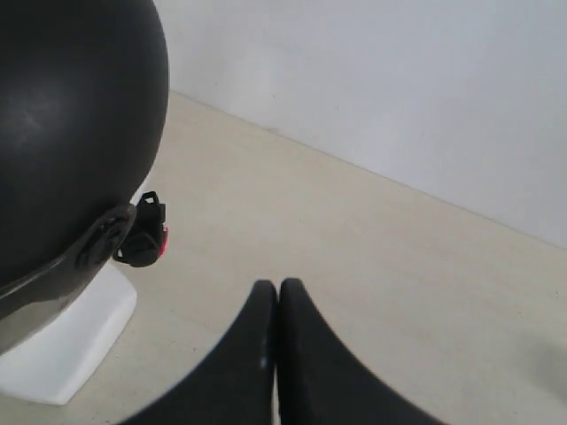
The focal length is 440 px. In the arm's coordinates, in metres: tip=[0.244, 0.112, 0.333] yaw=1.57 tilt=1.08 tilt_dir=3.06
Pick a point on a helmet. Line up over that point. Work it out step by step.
Helmet: pixel (85, 74)
Spot straight below the gripper: below the image
Gap right in the image ≈ -0.081 m
Gap up in the image ≈ 0.105 m
Image right, in the arm's axes = (cos(yaw), sin(yaw)) = (cos(1.57), sin(1.57)) = (0.001, 1.000)
Image up, in the arm's axes = (-sin(yaw), cos(yaw)) = (-1.000, 0.001)
Move = gap right × image right + gap up × image up = -0.081 × (0.001, 1.000) + 0.105 × (-1.000, 0.001) = (-0.105, -0.081) m
New position = tip + move = (0.244, 0.112) + (-0.105, -0.081) = (0.139, 0.031) m
Distance to move = √((-0.105)² + (-0.081)²) = 0.133 m
Lined up before moving (within 0.02 m)? 0.133 ≥ 0.02, so no
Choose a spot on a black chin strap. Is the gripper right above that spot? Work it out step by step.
Black chin strap: pixel (144, 243)
Spot straight below the gripper: below the image
Gap right in the image ≈ -0.068 m
Gap up in the image ≈ 0.120 m
Image right, in the arm's axes = (cos(yaw), sin(yaw)) = (cos(1.57), sin(1.57)) = (0.001, 1.000)
Image up, in the arm's axes = (-sin(yaw), cos(yaw)) = (-1.000, 0.001)
Move = gap right × image right + gap up × image up = -0.068 × (0.001, 1.000) + 0.120 × (-1.000, 0.001) = (-0.120, -0.068) m
New position = tip + move = (0.244, 0.112) + (-0.120, -0.068) = (0.124, 0.044) m
Distance to move = √((-0.120)² + (-0.068)²) = 0.138 m
Lined up (within 0.02 m)? 0.138 ≥ 0.02, so no
